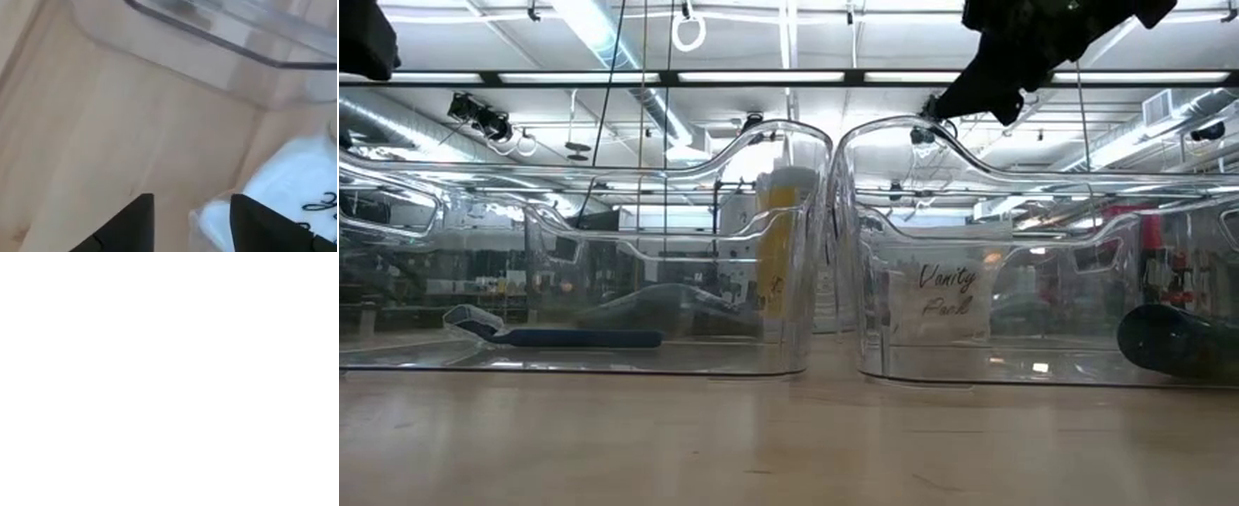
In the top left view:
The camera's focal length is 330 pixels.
### Project the fingertip-to-packet at (315, 207) vector onto the approach axis: how long is it?
0.047 metres.

### Left or right: which way must the jaws travel to line up with the packet at (315, 207)?
Right.

